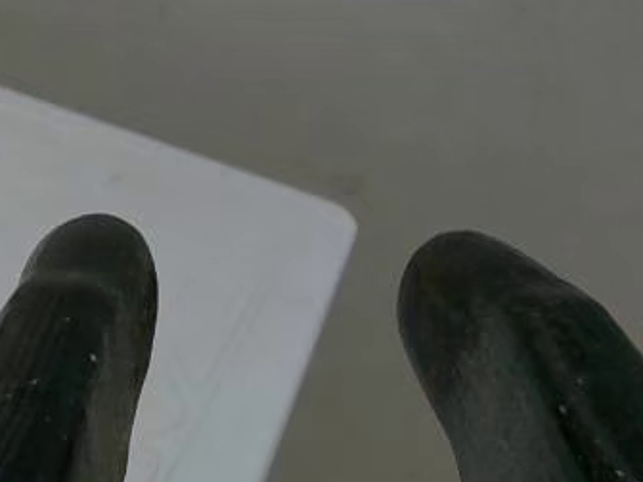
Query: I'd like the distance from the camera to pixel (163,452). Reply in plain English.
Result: 24.9 centimetres.
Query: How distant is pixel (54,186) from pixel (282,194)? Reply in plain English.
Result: My estimate is 12.4 centimetres.
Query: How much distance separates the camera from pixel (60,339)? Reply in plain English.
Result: Depth: 6.6 centimetres.
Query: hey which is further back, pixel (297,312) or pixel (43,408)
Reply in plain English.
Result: The farther one is pixel (297,312).
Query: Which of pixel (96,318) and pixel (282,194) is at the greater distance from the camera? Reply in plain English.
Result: pixel (282,194)
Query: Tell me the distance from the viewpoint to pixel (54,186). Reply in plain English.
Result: I'd estimate 38.1 centimetres.
